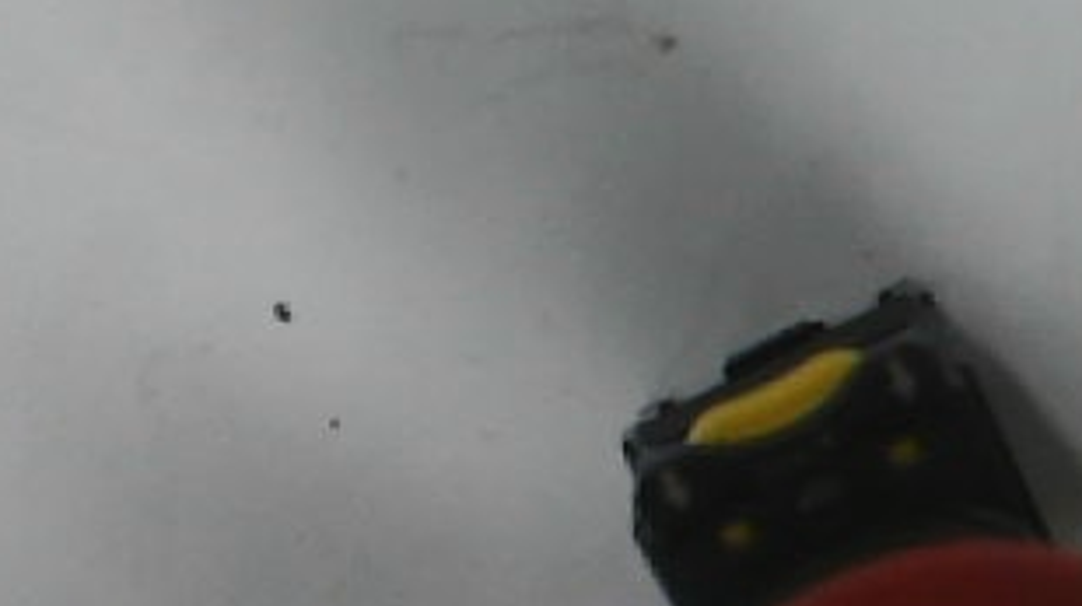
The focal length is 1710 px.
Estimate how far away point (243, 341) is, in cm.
15.7
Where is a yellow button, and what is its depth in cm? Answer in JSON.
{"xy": [789, 397], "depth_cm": 12.5}
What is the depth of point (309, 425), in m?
0.160
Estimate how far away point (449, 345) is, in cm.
15.9
